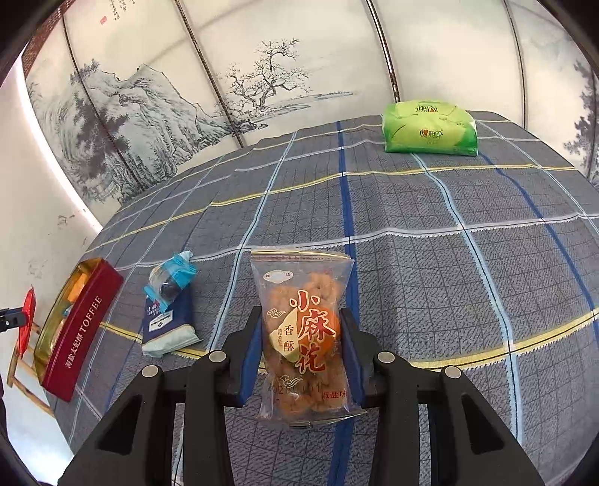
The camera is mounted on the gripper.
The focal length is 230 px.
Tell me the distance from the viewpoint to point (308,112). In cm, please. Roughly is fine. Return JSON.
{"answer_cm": 57}
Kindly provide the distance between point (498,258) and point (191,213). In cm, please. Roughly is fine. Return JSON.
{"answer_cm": 40}
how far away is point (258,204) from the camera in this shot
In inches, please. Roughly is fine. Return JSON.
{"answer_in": 11}
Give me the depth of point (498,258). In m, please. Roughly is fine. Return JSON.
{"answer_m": 0.13}
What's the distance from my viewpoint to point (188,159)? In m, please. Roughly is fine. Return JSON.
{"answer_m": 0.71}
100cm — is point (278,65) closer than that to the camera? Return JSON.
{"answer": true}
